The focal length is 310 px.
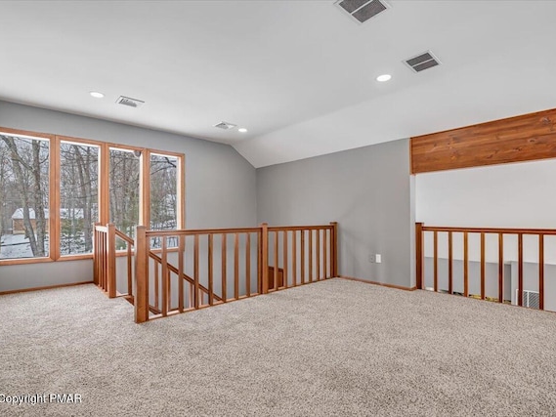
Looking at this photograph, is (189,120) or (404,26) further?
(189,120)

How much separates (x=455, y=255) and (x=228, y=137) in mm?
6406

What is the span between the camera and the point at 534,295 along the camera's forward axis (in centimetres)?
739

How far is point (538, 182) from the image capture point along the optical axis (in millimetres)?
5607

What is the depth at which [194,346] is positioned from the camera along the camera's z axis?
2.34m

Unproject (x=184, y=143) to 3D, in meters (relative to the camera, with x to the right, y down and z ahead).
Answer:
(-1.67, -1.16, 5.38)

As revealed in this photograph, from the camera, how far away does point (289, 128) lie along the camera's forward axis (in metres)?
4.94

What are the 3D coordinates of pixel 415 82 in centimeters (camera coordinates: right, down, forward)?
(144, -133, 326)

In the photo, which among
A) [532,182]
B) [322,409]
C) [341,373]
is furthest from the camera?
[532,182]

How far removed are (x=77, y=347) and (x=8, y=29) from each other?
2.49 m

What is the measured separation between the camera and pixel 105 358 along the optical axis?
6.94 feet

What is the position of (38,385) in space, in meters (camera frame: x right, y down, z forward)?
(-1.42, 1.05, 1.78)

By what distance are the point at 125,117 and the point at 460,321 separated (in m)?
4.82

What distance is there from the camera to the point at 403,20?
2.23 metres

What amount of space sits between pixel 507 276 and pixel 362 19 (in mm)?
8251

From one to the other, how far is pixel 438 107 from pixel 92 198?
4.79 metres

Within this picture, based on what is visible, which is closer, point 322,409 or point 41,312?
point 322,409

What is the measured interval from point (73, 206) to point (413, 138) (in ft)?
16.0

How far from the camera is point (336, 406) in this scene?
163cm

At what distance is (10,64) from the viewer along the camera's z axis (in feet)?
9.28

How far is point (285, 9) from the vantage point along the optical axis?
2.10 m

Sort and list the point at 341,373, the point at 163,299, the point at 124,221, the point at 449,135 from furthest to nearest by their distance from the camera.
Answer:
the point at 124,221 > the point at 449,135 > the point at 163,299 > the point at 341,373
